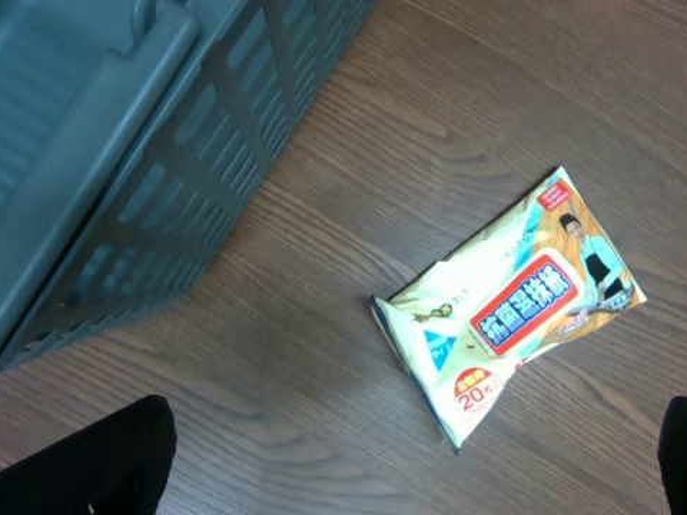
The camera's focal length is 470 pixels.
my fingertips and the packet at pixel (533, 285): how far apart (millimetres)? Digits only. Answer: 290
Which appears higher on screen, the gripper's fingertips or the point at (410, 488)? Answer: The gripper's fingertips.
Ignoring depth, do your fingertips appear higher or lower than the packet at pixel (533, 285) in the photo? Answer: Lower.
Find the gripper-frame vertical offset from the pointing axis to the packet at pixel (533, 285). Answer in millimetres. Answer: down 108
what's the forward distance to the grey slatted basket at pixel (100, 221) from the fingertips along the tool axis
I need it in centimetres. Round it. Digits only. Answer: 7
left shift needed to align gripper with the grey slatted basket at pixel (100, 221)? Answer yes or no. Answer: Yes.
